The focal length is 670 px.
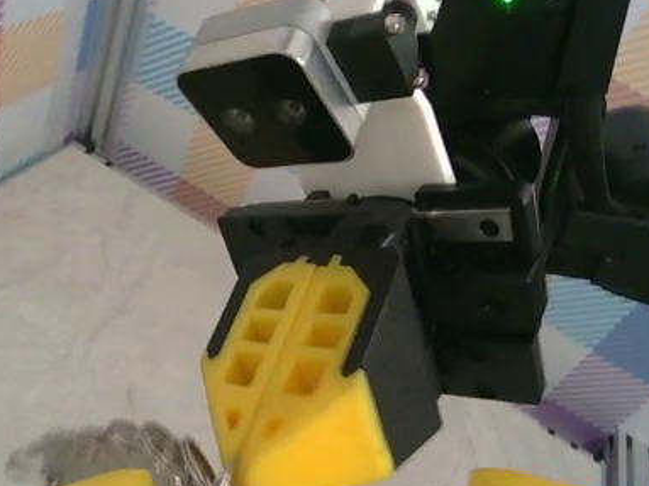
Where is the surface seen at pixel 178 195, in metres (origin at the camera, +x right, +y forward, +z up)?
(-0.188, 0.856, 0.061)

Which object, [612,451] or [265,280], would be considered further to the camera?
[612,451]

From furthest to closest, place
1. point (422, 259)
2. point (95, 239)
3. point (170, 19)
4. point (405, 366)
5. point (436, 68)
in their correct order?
point (170, 19), point (95, 239), point (436, 68), point (422, 259), point (405, 366)

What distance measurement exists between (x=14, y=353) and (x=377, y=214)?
18.10 inches

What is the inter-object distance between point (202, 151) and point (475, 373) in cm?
65.2

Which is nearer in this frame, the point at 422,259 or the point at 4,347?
the point at 422,259

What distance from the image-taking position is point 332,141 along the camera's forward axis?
0.18 m

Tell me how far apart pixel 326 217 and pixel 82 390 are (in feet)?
1.38

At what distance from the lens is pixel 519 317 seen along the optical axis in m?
0.20

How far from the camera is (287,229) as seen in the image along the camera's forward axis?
0.21 m

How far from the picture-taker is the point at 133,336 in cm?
61.2

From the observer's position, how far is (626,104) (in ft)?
2.04

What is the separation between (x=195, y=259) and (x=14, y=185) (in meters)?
0.21

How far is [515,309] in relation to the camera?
19.7 cm

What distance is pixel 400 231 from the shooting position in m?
0.19

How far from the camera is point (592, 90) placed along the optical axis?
0.788 feet

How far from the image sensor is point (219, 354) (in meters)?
0.18

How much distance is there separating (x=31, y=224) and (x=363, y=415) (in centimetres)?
59.1

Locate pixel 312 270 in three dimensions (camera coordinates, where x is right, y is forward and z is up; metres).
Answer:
(-0.003, 0.188, -0.008)

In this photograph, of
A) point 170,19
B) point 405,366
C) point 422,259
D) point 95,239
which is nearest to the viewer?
point 405,366

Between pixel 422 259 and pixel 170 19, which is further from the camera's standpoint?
pixel 170 19

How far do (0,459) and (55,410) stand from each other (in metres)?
0.06

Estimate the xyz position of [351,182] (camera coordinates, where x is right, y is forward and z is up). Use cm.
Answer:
(0.9, 21.8, 2.0)
